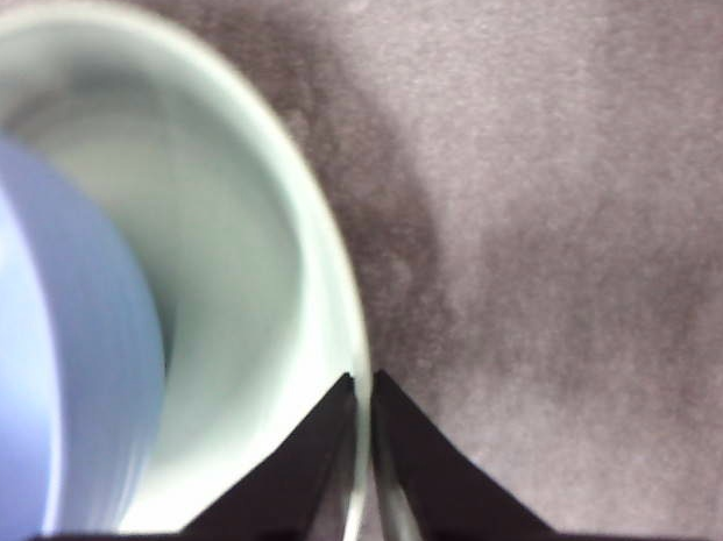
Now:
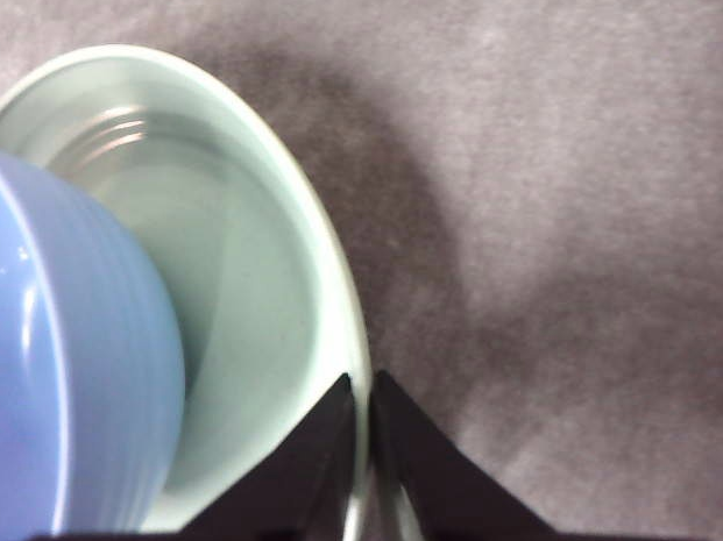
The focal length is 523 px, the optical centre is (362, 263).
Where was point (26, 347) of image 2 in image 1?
out of view
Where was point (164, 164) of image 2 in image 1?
out of view
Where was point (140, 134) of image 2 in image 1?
out of view
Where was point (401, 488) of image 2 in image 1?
on the gripper
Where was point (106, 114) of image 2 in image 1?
out of view
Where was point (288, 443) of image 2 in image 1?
on the gripper
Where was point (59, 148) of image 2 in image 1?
out of view
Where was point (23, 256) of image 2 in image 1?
out of view
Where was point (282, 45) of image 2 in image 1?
out of view
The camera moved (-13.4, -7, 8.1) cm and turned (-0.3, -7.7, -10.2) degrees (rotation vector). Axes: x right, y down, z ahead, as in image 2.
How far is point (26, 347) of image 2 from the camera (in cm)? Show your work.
In image 1: out of view, so can't triangulate
Depth by eye ~ 18.2 cm
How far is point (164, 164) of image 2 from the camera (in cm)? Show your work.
In image 1: out of view, so can't triangulate
Depth by eye ~ 16.3 cm
